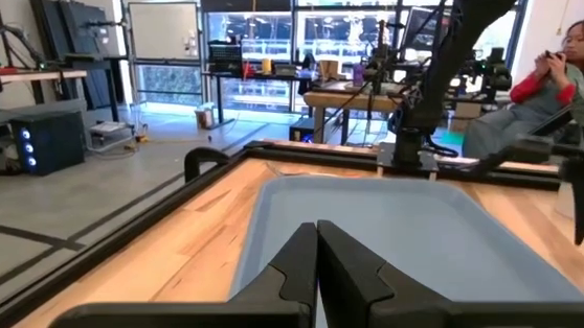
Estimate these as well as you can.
How much further from the camera does point (560, 18) appear to be than point (497, 50)?
1.68 meters

From where the camera stands, is point (83, 86) or point (189, 108) closer?
point (83, 86)

Is point (163, 26) or is point (44, 111) the farther one from the camera?
point (163, 26)

What distance is point (188, 43) from the camera at?
4.31 meters

